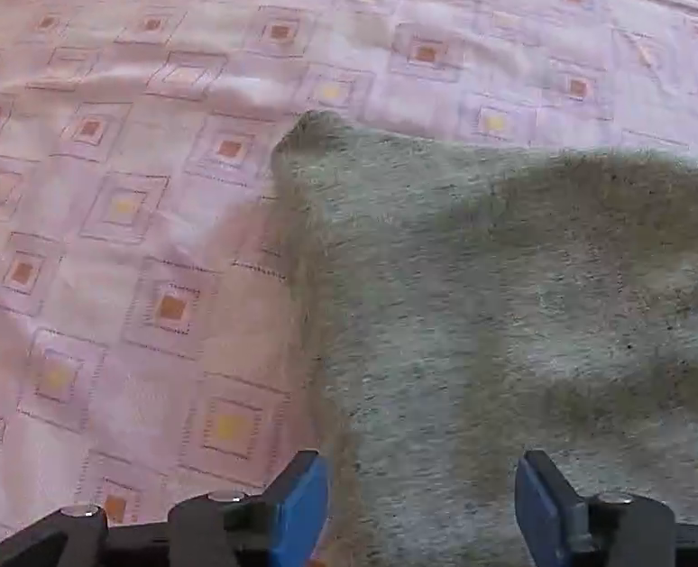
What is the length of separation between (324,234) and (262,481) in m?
0.093

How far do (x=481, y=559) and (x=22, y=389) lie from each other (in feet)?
0.649

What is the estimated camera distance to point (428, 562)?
18.9 centimetres

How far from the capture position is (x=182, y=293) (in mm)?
279

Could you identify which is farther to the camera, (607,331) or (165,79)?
(165,79)

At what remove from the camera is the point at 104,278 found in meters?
0.285

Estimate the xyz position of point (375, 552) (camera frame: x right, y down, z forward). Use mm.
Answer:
(7, 80, 191)

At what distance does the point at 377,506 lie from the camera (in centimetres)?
19.7

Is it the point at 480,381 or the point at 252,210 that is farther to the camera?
the point at 252,210

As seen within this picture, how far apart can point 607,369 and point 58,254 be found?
0.787ft

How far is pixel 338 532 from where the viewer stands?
200mm

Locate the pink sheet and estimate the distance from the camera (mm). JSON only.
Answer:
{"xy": [149, 127], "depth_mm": 326}

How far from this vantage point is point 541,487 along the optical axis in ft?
0.390

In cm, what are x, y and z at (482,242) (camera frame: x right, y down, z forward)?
(4.7, -1.5, 23.6)

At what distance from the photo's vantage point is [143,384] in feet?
0.857

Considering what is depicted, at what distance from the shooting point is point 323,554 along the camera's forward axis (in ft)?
0.731

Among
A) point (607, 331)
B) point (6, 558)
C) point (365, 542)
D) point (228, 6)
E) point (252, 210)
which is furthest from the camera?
point (228, 6)

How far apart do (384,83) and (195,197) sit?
0.111m
